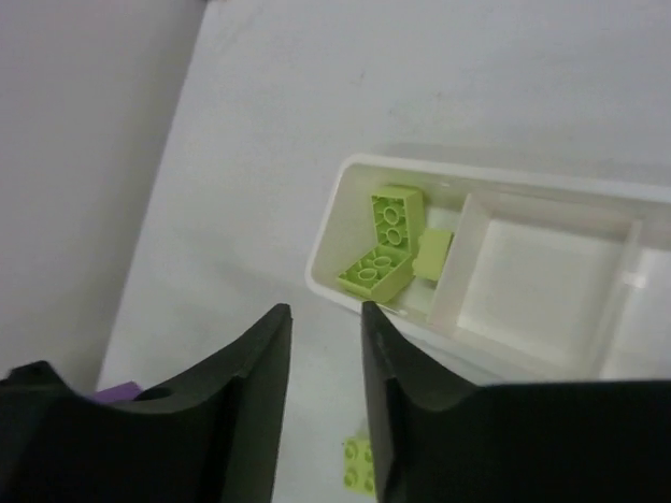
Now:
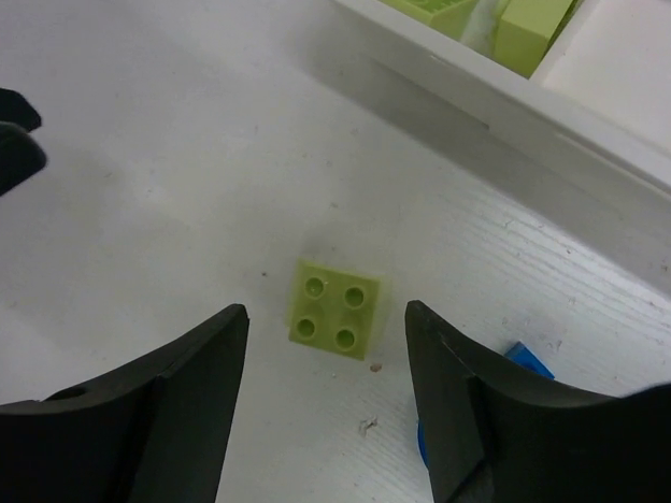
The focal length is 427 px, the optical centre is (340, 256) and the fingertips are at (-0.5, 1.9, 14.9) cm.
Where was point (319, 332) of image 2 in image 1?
[355, 483]
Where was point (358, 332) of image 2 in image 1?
[376, 480]
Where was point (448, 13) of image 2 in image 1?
[383, 282]
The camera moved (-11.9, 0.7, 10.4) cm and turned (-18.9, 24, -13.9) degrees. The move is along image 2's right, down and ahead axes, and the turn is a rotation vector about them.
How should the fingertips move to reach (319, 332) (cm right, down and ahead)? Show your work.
Match in image 1: (355, 483)
Lens distortion: small
Corrected for the turn = (355, 483) rotated by (18.9, -24, 13.9) degrees = (137, 312)
Disparity in x = 137 - 319 = -182 px
Pixels from centre = 137 - 340 = -203 px
Depth = (focal length * move right - pixels from centre * move ahead) / disparity = (427 * (-11.9) - (-203) * 10.4) / (-182) = (-5081.3 - (-2111.2)) / (-182) = -2970.1 / (-182) = 16.3 cm
Right of the camera = (x - centre x) * depth / focal length = (319 - 340) * 16.3 / 427 = -0.8 cm
Down from the camera = (y - centre y) * depth / focal length = (332 - 256) * 16.3 / 427 = 2.9 cm
Offset = (right, down, depth) - fingertips = (-0.8, 2.9, 16.3) - (-0.5, 1.9, 14.9) = (-0.3, 1.0, 1.4) cm
Between the fingers? maybe
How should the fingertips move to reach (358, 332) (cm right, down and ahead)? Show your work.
Match in image 1: (376, 480)
Lens distortion: small
Corrected for the turn = (376, 480) rotated by (18.9, -24, 13.9) degrees = (160, 312)
Disparity in x = 160 - 358 = -198 px
Pixels from centre = 160 - 340 = -180 px
Depth = (focal length * move right - pixels from centre * move ahead) / disparity = (427 * (-11.9) - (-180) * 10.4) / (-198) = (-5081.3 - (-1872)) / (-198) = -3209.3 / (-198) = 16.2 cm
Right of the camera = (x - centre x) * depth / focal length = (358 - 340) * 16.2 / 427 = 0.7 cm
Down from the camera = (y - centre y) * depth / focal length = (332 - 256) * 16.2 / 427 = 2.9 cm
Offset = (right, down, depth) - fingertips = (0.7, 2.9, 16.2) - (-0.5, 1.9, 14.9) = (1.2, 1.0, 1.3) cm
Between the fingers? maybe
